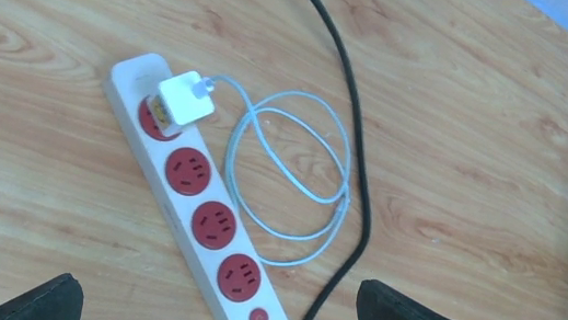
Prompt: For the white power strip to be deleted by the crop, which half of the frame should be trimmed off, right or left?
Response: Left.

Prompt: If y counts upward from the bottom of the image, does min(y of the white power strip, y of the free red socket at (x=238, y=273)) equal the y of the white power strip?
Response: No.

